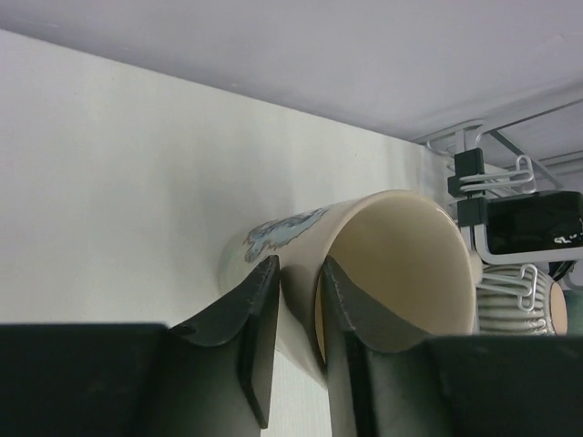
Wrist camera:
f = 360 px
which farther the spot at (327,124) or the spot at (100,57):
The spot at (327,124).
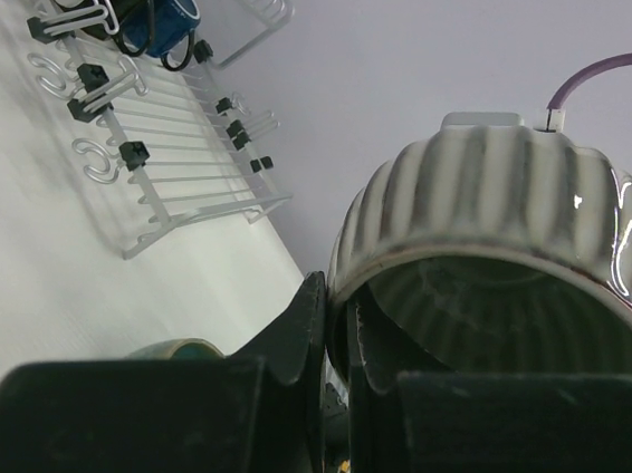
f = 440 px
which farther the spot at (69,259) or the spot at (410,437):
The spot at (69,259).
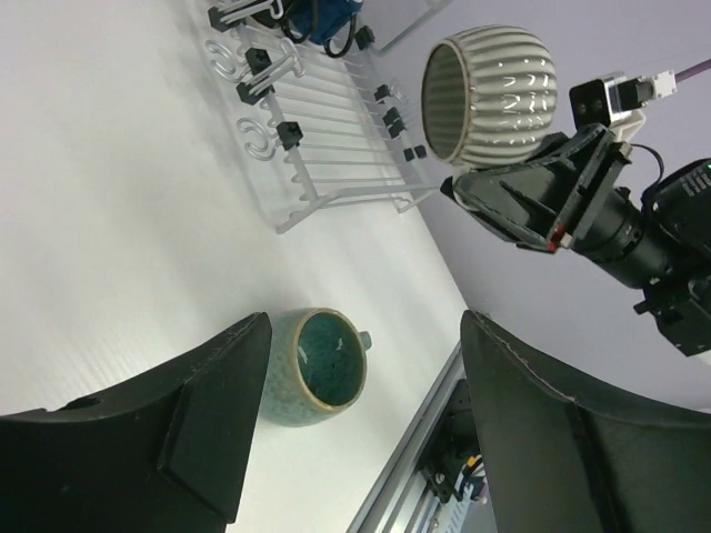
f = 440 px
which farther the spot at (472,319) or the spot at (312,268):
The spot at (312,268).
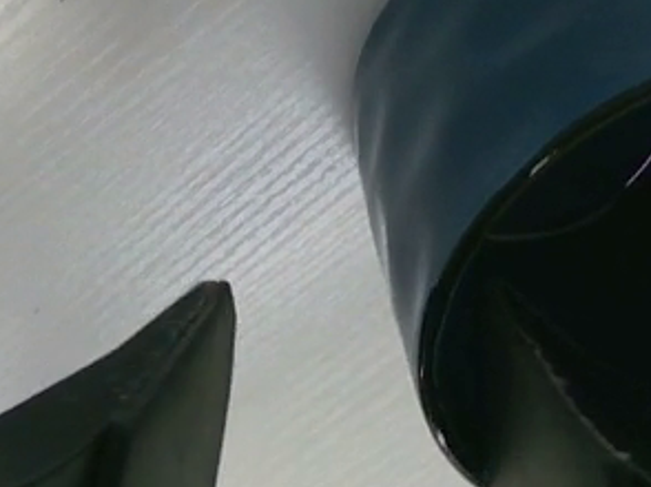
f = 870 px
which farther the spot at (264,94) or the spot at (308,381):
The spot at (308,381).
